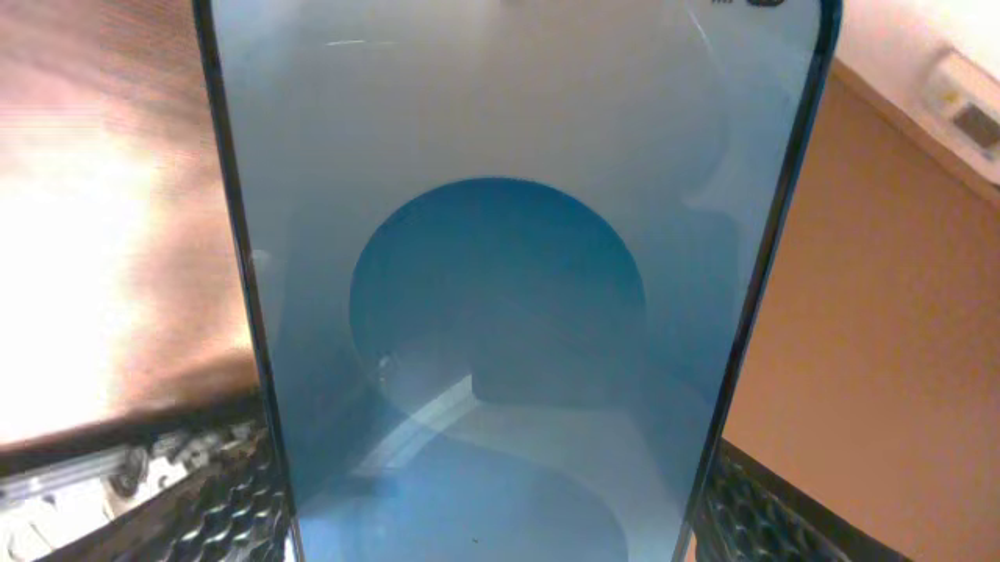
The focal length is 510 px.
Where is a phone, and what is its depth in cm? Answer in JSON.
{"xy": [511, 163], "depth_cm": 6.6}
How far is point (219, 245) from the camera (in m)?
0.317
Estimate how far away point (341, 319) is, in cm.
7.8
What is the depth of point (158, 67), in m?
0.207
